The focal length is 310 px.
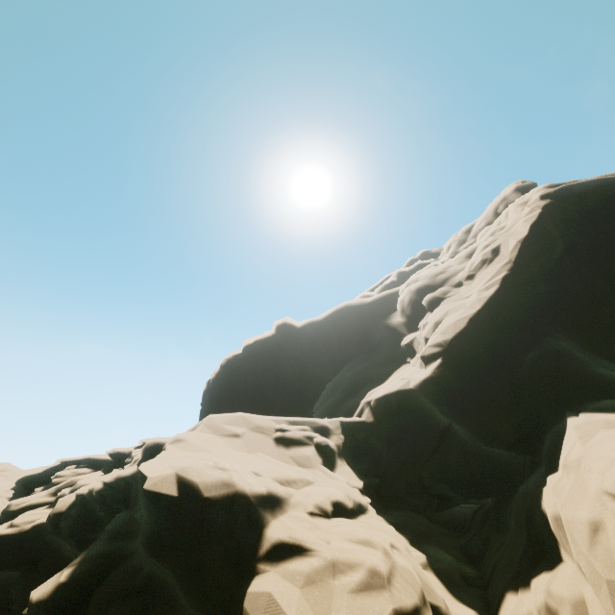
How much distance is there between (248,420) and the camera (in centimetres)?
1109

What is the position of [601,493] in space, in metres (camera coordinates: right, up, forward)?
(5.61, -3.55, 5.88)

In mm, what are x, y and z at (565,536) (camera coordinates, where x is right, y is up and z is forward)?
(5320, -4725, 6340)

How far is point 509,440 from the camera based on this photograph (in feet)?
32.9

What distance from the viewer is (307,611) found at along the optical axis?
16.0 feet

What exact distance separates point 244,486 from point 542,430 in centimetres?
953

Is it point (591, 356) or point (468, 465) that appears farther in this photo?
point (591, 356)

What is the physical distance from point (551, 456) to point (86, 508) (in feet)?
46.4

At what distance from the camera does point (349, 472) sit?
12109 millimetres

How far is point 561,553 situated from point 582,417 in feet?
11.4

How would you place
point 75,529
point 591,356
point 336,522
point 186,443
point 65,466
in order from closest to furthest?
point 336,522 → point 186,443 → point 75,529 → point 591,356 → point 65,466

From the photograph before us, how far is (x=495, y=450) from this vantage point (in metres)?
11.1

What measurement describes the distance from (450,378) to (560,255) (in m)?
10.2

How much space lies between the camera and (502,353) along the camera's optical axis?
1280 centimetres

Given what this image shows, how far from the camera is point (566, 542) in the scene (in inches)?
247

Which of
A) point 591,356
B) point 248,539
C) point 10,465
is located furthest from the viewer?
point 10,465

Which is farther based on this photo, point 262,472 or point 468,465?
point 468,465

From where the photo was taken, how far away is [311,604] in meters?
5.02

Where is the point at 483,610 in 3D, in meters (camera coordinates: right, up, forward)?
(4.22, -7.25, 7.36)

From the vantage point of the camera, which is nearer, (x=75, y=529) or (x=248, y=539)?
(x=248, y=539)

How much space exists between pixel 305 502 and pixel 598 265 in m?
17.6

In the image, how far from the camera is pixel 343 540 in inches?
260

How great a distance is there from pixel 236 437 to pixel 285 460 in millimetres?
1858
